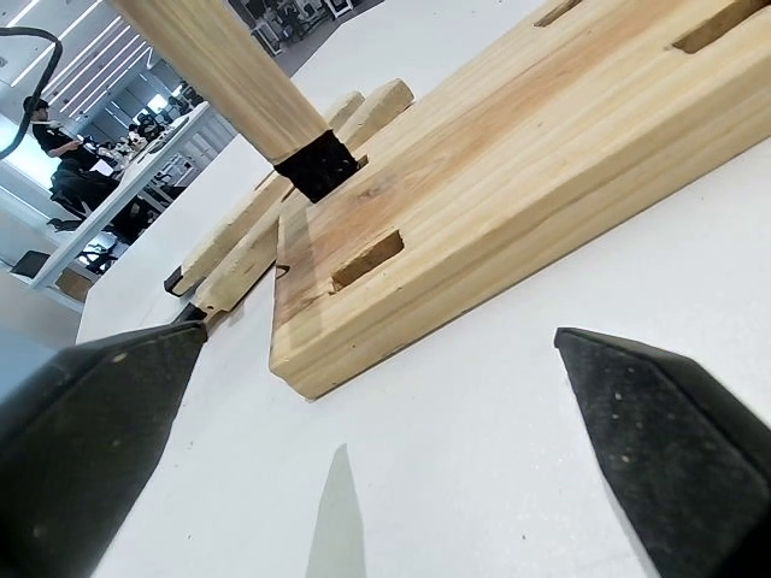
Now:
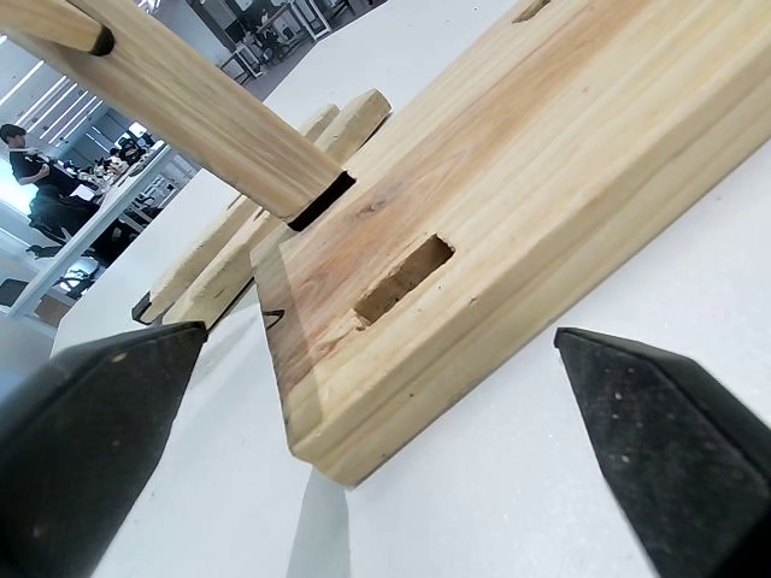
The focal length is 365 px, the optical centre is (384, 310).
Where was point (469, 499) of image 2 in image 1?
[472, 442]
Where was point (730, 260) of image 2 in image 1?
[707, 252]
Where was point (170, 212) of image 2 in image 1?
[197, 188]
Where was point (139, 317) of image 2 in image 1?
[171, 289]
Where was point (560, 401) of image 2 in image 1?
[553, 366]
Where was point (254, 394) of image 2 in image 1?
hidden
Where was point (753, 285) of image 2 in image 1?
[723, 274]
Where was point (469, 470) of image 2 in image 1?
[473, 420]
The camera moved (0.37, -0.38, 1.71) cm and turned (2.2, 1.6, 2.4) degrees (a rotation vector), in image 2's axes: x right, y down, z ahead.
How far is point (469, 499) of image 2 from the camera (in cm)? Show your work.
Same point in image 1: (472, 442)
Lens distortion: small
With the camera's turn undone = (472, 442) rotated by (-2.2, -1.6, -2.4) degrees = (468, 453)
Disparity in y = 453 - 499 = -46 px
Pixels from centre = 453 - 310 = 143 px
Depth = (focal length * move down - pixels from centre * move ahead) / disparity = (365 * (-0.38) - 143 * 1.71) / (-46) = (-138.7 - 244.53) / (-46) = -383.23 / (-46) = 8.3 cm
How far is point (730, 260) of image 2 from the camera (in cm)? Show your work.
Same point in image 1: (707, 252)
Lens distortion: small
With the camera's turn undone = (707, 252) rotated by (-2.2, -1.6, -2.4) degrees = (685, 255)
Disparity in x = 685 - 730 = -45 px
Pixels from centre = 685 - 384 = 301 px
Depth = (focal length * move right - pixels from centre * move ahead) / disparity = (365 * 0.37 - 301 * 1.71) / (-45) = (135.05 - 514.71) / (-45) = -379.66 / (-45) = 8.4 cm
